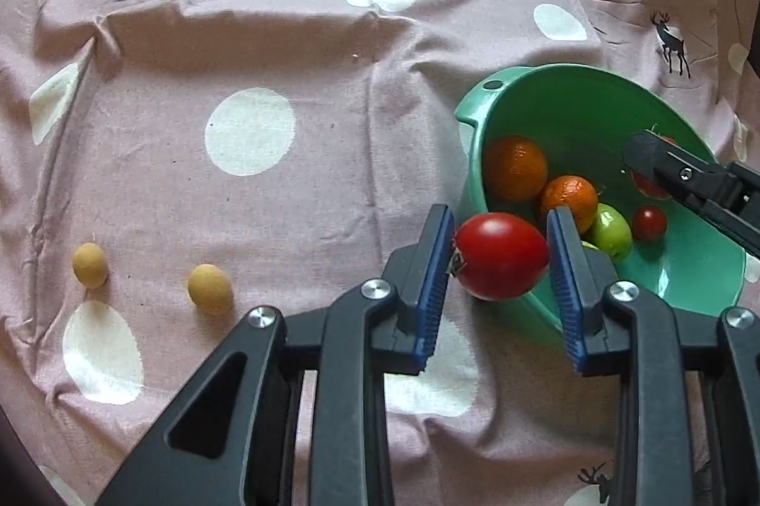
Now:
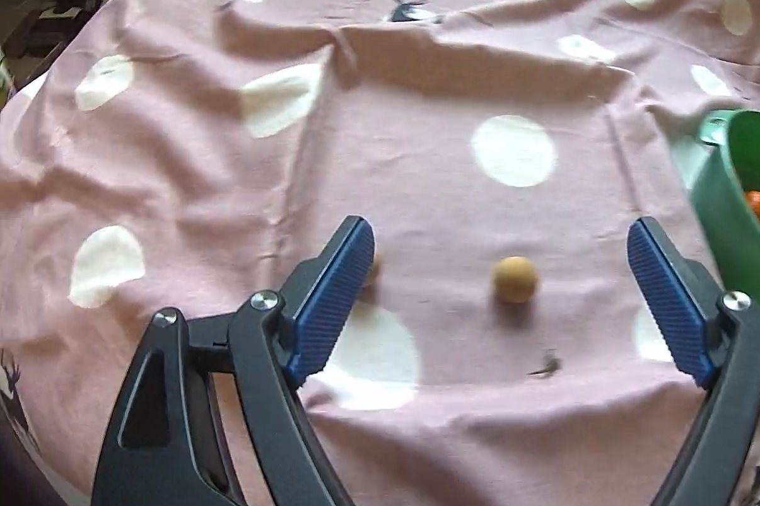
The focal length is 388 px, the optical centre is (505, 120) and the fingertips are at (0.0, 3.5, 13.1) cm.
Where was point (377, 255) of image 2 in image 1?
[110, 255]
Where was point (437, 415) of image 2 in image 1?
[131, 418]
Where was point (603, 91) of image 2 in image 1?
[372, 47]
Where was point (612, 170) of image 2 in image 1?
[357, 150]
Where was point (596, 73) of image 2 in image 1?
[363, 26]
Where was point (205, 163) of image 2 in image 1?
[10, 174]
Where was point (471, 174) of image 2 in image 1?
[198, 164]
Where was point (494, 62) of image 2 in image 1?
[240, 28]
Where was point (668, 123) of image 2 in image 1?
[455, 83]
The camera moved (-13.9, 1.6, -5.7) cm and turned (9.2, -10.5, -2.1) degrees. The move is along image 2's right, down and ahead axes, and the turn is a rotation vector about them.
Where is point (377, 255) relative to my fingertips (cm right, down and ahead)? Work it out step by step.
In image 1: (110, 255)
Lens distortion: too large to triangulate
Depth by eye ~ 21.1 cm
Right of the camera ~ -7.6 cm
Down from the camera ~ 8.0 cm
Offset = (right, down, depth) - fingertips = (-7.6, 8.0, 21.1) - (0.0, 3.5, 13.1) = (-7.6, 4.5, 8.0) cm
Between the fingers? no
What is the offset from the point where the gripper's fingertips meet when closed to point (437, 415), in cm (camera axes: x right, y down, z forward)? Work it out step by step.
In image 1: (131, 418)
Lens distortion: too large to triangulate
Depth by eye ~ 13.4 cm
Right of the camera ~ -3.0 cm
Down from the camera ~ 13.2 cm
Offset = (right, down, depth) - fingertips = (-3.0, 13.2, 13.4) - (0.0, 3.5, 13.1) = (-3.0, 9.7, 0.3) cm
Between the fingers? no
